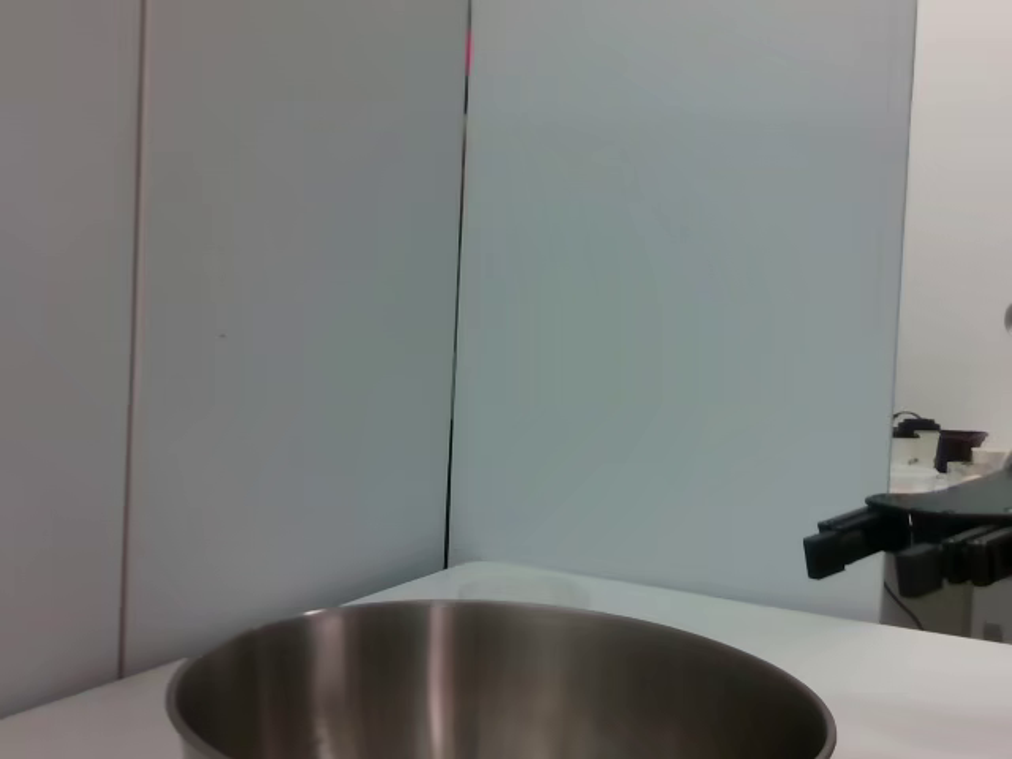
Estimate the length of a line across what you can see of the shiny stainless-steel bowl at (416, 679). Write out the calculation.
Real span ≈ 21.9 cm
Opposite edges: (174, 679), (796, 679)
Apparent span = 796 − 174 = 622 px
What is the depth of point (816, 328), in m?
0.776
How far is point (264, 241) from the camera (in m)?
0.670
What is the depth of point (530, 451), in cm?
89.8
